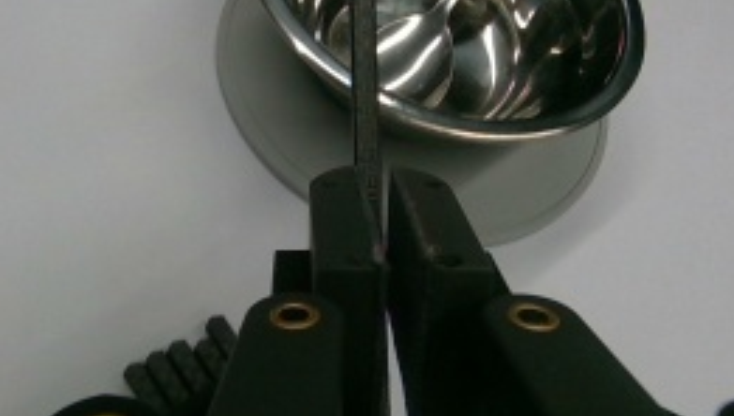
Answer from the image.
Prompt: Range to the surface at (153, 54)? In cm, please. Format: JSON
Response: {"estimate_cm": 21.9}

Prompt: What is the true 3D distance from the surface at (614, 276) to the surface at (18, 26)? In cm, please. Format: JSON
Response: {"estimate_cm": 23.4}

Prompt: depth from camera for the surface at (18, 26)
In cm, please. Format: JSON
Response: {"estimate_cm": 21.0}

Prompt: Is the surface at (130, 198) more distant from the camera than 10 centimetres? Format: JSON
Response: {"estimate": true}

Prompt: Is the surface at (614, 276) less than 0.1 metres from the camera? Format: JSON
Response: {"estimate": false}

